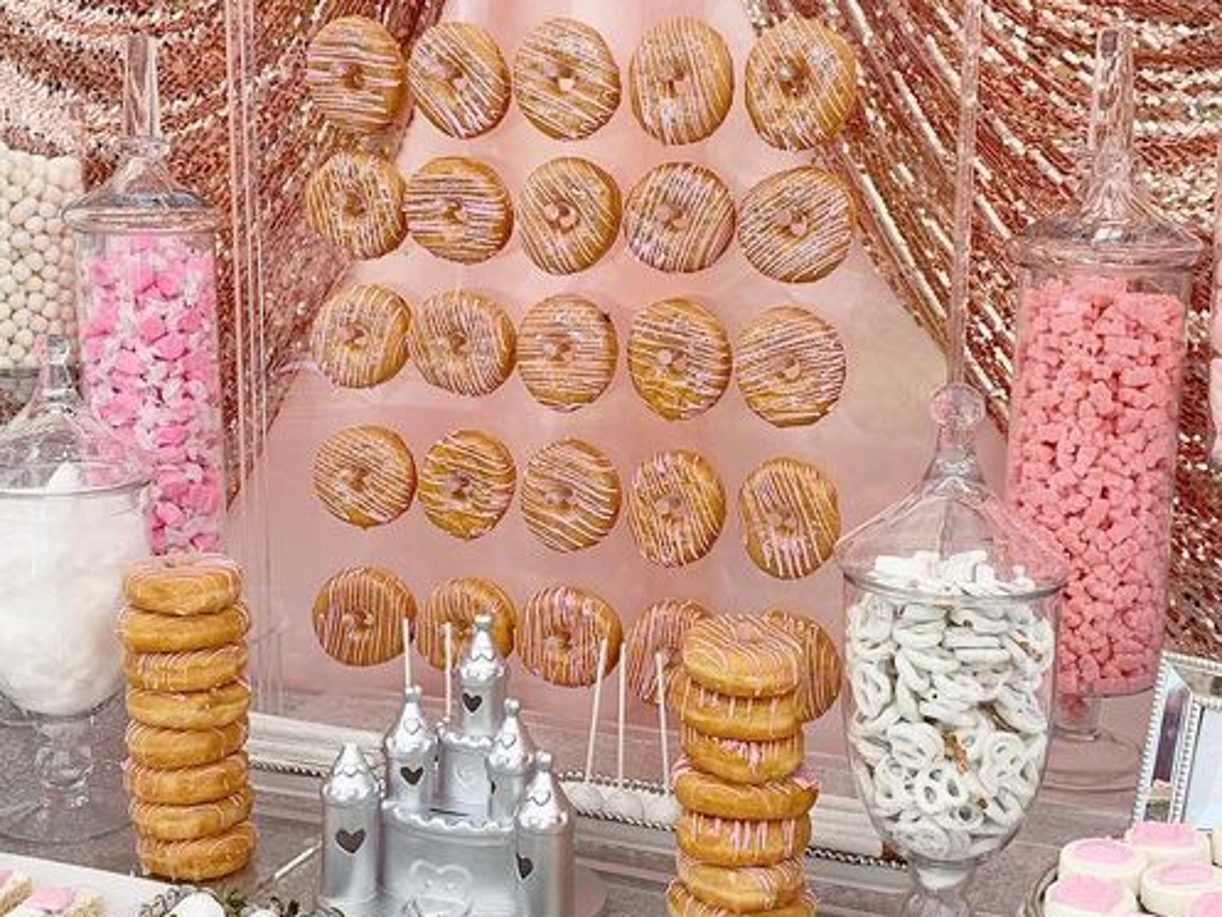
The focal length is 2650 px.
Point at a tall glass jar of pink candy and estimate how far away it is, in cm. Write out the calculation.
Pixel: (1097, 419)
Endpoints: (1097, 780), (1105, 35)
Apparent span = √((1105 - 1097)² + (780 - 35)²) = 745 px
Physical span ≈ 56.8 cm
Depth = focal length · physical span / apparent span = 2650 · 56.8 / 745 = 202.0 cm
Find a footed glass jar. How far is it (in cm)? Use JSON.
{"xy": [945, 709], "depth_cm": 175.8}
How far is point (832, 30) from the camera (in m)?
2.098
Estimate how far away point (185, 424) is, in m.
2.300
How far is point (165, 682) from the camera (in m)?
1.959
